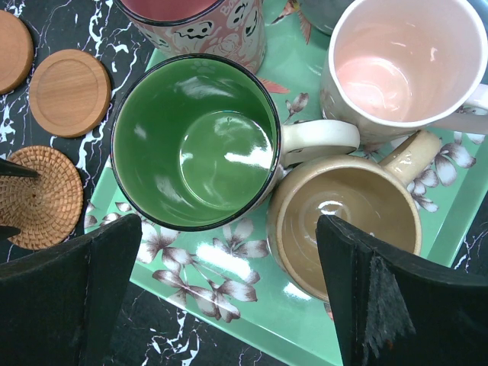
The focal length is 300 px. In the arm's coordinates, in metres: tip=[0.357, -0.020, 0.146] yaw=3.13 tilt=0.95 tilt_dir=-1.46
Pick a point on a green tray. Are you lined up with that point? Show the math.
Green tray: at (258, 306)
Where the gripper would land if it went straight down: (234, 218)
Error right in the picture ≈ 0.002 m
Error up in the picture ≈ -0.086 m
Picture right, in the arm's axes = (cos(yaw), sin(yaw)) = (cos(3.13), sin(3.13)) = (-1.000, 0.012)
Picture up, in the arm's axes = (-sin(yaw), cos(yaw)) = (-0.012, -1.000)
Move = error right · picture right + error up · picture up = 0.002 · (-1.000, 0.012) + (-0.086) · (-0.012, -1.000) = (-0.001, 0.086) m
New position = tip + move = (0.357, -0.020) + (-0.001, 0.086) = (0.356, 0.066) m
Distance to move = √((-0.001)² + 0.086²) = 0.086 m
Lined up (within 0.02 m)? 0.086 ≥ 0.02, so no
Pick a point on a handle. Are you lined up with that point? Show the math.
Handle: at (409, 159)
Where the gripper would land if it went straight down: (234, 218)
Error right in the picture ≈ 0.105 m
Error up in the picture ≈ 0.034 m
Picture right, in the arm's axes = (cos(yaw), sin(yaw)) = (cos(3.13), sin(3.13)) = (-1.000, 0.012)
Picture up, in the arm's axes = (-sin(yaw), cos(yaw)) = (-0.012, -1.000)
Move = error right · picture right + error up · picture up = 0.105 · (-1.000, 0.012) + 0.034 · (-0.012, -1.000) = (-0.105, -0.033) m
New position = tip + move = (0.357, -0.020) + (-0.105, -0.033) = (0.252, -0.053) m
Distance to move = √((-0.105)² + (-0.033)²) = 0.110 m
Lined up (within 0.02 m)? 0.110 ≥ 0.02, so no
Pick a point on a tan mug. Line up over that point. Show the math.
Tan mug: at (354, 188)
Where the gripper would land if it went straight down: (234, 218)
Error right in the picture ≈ 0.080 m
Error up in the picture ≈ 0.019 m
Picture right, in the arm's axes = (cos(yaw), sin(yaw)) = (cos(3.13), sin(3.13)) = (-1.000, 0.012)
Picture up, in the arm's axes = (-sin(yaw), cos(yaw)) = (-0.012, -1.000)
Move = error right · picture right + error up · picture up = 0.080 · (-1.000, 0.012) + 0.019 · (-0.012, -1.000) = (-0.080, -0.018) m
New position = tip + move = (0.357, -0.020) + (-0.080, -0.018) = (0.277, -0.038) m
Distance to move = √((-0.080)² + (-0.018)²) = 0.082 m
Lined up already (within 0.02 m)? 0.082 ≥ 0.02, so no
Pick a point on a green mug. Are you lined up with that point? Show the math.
Green mug: at (202, 148)
Where the gripper would land if it went straight down: (234, 218)
Error right in the picture ≈ -0.046 m
Error up in the picture ≈ 0.058 m
Picture right, in the arm's axes = (cos(yaw), sin(yaw)) = (cos(3.13), sin(3.13)) = (-1.000, 0.012)
Picture up, in the arm's axes = (-sin(yaw), cos(yaw)) = (-0.012, -1.000)
Move = error right · picture right + error up · picture up = -0.046 · (-1.000, 0.012) + 0.058 · (-0.012, -1.000) = (0.045, -0.059) m
New position = tip + move = (0.357, -0.020) + (0.045, -0.059) = (0.402, -0.079) m
Distance to move = √(0.045² + (-0.059)²) = 0.074 m
Lined up (within 0.02 m)? 0.074 ≥ 0.02, so no
